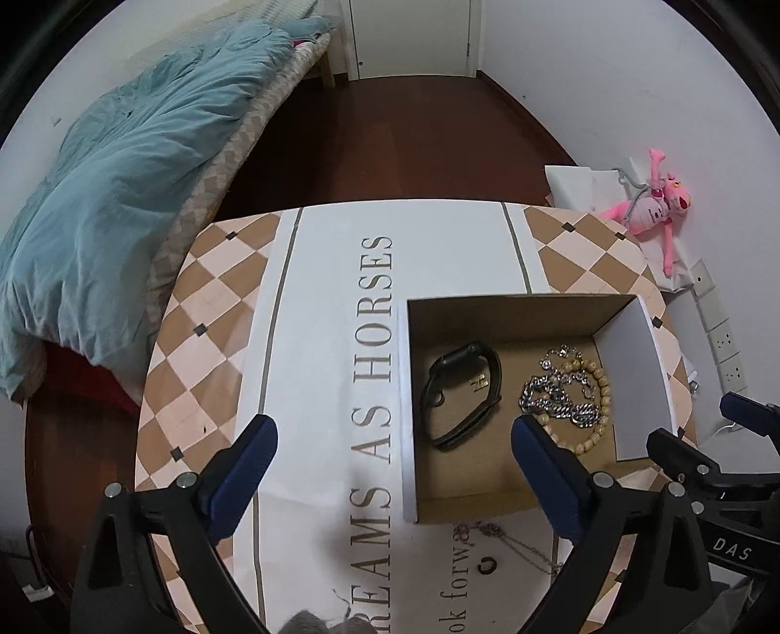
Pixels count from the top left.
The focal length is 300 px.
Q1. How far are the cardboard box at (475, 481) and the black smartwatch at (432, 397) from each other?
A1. Approximately 70 mm

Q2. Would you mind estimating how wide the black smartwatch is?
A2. Approximately 73 mm

